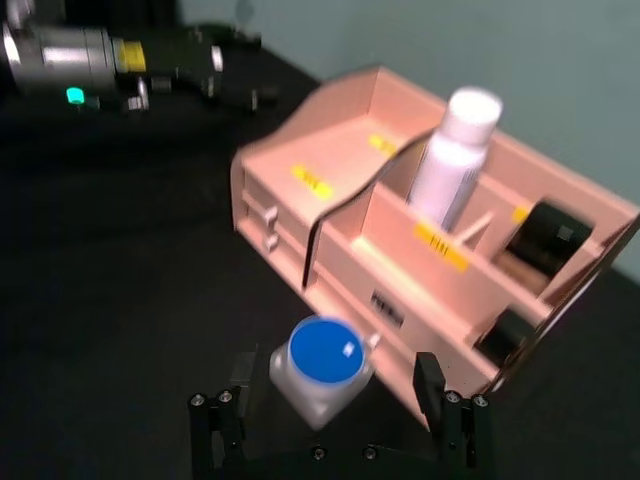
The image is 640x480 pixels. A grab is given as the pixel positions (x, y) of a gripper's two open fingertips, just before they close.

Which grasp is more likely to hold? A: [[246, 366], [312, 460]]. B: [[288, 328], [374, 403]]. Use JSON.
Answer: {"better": "B", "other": "slips"}

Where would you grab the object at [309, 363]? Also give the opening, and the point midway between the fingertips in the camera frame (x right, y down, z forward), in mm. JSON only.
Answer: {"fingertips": [[287, 338], [357, 405]], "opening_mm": 71, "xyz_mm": [2, 97, 291]}

